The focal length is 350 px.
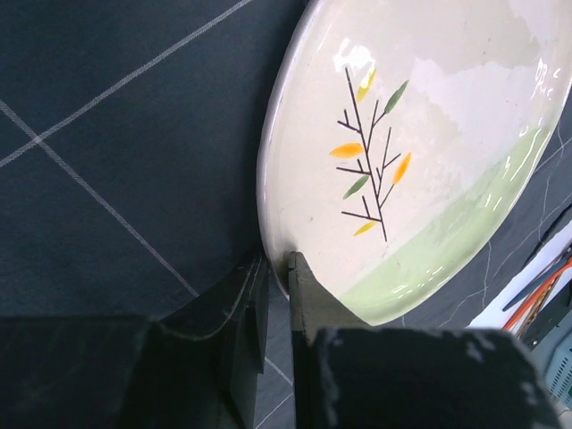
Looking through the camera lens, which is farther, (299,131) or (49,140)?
(299,131)

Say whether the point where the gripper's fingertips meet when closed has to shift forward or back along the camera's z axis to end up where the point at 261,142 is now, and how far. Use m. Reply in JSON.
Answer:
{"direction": "back", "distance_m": 0.033}

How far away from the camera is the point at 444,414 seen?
28mm

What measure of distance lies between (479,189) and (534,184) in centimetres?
9.2

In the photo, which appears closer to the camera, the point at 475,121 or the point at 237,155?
the point at 237,155

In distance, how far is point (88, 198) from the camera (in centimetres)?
9.9

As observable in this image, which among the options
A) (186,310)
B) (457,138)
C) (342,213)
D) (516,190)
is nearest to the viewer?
(186,310)

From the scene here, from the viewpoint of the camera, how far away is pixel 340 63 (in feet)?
0.387

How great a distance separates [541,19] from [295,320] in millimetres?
196

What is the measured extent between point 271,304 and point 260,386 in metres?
0.059

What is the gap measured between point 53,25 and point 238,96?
0.162 ft

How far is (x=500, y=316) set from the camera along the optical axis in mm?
399

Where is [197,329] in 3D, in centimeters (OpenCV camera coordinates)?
(-1.8, 2.1, 6.7)

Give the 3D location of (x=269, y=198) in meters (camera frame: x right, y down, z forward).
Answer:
(-0.007, -0.007, 0.125)

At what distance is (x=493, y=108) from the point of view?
18.4 cm

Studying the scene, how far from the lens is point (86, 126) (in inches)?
3.59

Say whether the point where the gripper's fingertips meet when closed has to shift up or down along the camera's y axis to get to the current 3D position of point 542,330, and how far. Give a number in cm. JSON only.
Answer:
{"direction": "down", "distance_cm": 16.5}

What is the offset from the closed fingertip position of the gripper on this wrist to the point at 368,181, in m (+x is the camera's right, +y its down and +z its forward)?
(0.039, -0.032, 0.005)

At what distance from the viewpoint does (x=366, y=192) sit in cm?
15.7

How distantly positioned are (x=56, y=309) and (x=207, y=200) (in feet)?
0.191

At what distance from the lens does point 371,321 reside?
0.684 ft

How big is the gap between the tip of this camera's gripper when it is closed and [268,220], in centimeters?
2.6

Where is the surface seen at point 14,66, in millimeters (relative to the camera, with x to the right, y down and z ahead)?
(-62, -34, 78)

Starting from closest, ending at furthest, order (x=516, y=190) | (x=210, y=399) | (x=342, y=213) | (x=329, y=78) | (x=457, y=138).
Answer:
(x=210, y=399)
(x=329, y=78)
(x=342, y=213)
(x=457, y=138)
(x=516, y=190)

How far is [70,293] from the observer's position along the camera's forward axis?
109 mm

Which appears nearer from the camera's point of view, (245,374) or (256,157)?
(245,374)

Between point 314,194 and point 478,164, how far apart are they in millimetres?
119
